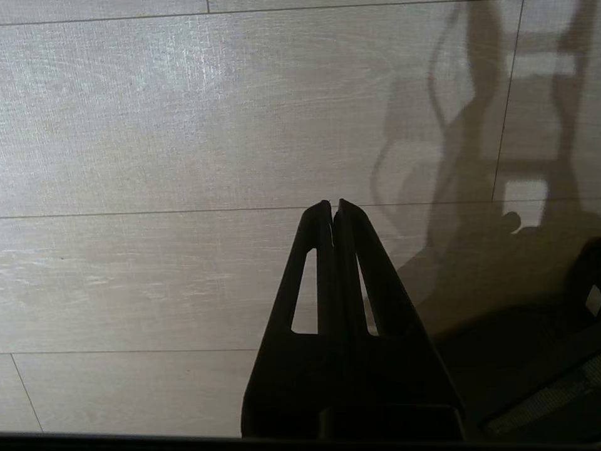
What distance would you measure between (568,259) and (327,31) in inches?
14.54

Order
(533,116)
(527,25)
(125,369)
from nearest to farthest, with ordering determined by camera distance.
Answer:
(527,25) < (533,116) < (125,369)

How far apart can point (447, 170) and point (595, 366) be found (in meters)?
0.222

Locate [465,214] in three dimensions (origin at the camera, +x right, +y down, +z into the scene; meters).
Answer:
(0.182, -0.012, 0.451)

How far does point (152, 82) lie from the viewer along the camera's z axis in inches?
15.88

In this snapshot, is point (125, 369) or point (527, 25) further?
point (125, 369)

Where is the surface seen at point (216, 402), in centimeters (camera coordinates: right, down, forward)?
(-11.8, 25.1, 57.4)

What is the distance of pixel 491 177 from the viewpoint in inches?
17.08

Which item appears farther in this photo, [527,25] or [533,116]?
[533,116]

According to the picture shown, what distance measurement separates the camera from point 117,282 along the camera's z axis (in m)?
0.496

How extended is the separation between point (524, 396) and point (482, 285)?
0.629ft

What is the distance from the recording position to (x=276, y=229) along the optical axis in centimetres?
46.2

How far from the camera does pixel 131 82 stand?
1.325ft

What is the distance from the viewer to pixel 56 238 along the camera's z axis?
1.558 ft

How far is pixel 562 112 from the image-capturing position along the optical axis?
15.98 inches

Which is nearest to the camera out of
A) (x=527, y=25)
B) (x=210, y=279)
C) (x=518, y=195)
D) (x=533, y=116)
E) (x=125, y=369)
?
(x=527, y=25)

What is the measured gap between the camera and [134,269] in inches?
19.20

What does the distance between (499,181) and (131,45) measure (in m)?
0.396

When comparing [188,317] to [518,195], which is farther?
[188,317]

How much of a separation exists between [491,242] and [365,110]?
20.9cm

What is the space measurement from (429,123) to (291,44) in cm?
15.6

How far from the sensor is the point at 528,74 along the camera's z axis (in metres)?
0.393

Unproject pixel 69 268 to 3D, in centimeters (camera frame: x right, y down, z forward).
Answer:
(-28.0, 5.2, 49.1)
